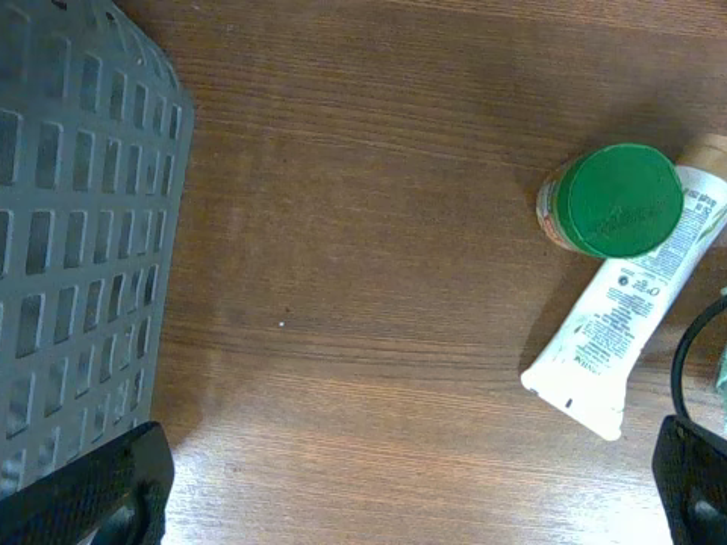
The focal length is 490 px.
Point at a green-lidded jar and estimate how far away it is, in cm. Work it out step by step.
Pixel: (612, 196)
Opposite edges: (609, 147), (609, 256)
Apparent span = 256 - 147 = 109 px
Physical span: about 6.1 cm
Distance = focal length * physical span / apparent span = 490 * 6.1 / 109 = 27.4 cm
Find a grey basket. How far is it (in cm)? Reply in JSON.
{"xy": [62, 106], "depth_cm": 20.2}
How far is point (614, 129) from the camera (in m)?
0.354
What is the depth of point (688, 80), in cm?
35.0
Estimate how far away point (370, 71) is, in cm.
35.3
